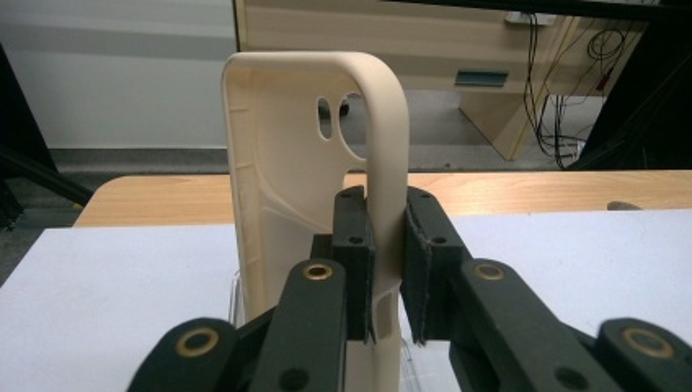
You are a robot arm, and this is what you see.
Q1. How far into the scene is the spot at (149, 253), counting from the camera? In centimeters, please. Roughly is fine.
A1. Close to 26cm.

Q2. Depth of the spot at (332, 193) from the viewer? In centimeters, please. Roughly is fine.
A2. It's about 16cm away.

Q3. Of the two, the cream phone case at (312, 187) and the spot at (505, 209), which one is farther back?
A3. The spot at (505, 209) sits farther back.

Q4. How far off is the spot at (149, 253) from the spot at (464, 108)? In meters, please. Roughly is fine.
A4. Approximately 2.04m.

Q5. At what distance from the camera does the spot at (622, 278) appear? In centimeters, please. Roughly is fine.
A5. It's roughly 28cm from the lens.

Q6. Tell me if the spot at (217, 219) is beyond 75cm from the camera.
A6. Nope.

